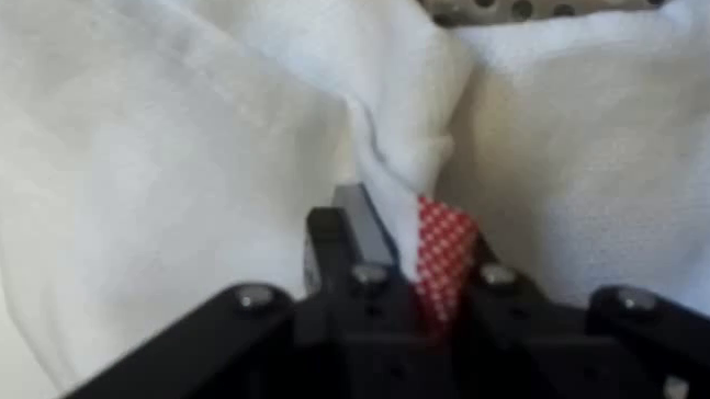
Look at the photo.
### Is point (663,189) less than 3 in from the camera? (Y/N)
N

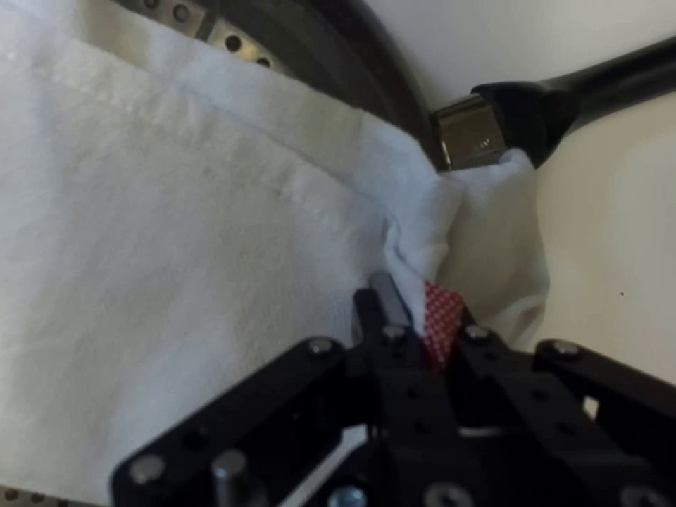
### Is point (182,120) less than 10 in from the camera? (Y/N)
Y

